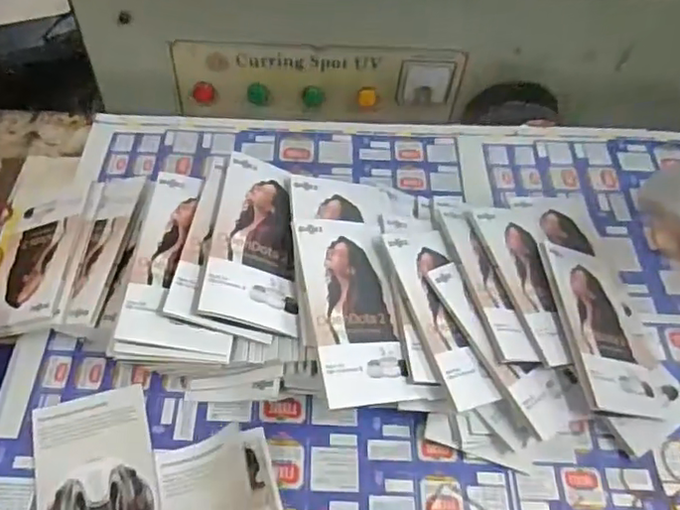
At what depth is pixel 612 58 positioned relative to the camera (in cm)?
80.5

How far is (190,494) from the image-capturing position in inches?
20.98

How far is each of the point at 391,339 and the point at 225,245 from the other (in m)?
0.175

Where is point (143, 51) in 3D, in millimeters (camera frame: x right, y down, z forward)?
(-261, -270, 780)

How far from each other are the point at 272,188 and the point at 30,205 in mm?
314

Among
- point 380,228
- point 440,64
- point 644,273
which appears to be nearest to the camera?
point 380,228

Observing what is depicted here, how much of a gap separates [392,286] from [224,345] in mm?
168

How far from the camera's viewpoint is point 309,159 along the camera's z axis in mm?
774

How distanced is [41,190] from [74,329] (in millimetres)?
230

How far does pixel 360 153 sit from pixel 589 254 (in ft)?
0.969

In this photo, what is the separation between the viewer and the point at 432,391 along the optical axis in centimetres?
55.4

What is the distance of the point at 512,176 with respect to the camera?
2.544 ft

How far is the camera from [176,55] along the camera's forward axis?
0.787 metres

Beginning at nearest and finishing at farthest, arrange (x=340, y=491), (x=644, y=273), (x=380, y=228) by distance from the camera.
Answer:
(x=340, y=491) → (x=380, y=228) → (x=644, y=273)

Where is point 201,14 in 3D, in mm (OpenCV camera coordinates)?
(-176, -304, 745)

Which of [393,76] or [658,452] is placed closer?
[658,452]

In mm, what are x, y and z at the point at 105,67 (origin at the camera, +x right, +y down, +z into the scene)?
(-316, -252, 789)

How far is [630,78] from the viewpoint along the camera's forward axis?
2.686 ft

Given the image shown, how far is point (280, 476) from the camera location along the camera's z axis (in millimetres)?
551

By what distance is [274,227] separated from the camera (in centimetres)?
58.7

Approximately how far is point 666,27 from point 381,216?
444 mm

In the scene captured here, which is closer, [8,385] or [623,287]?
[8,385]
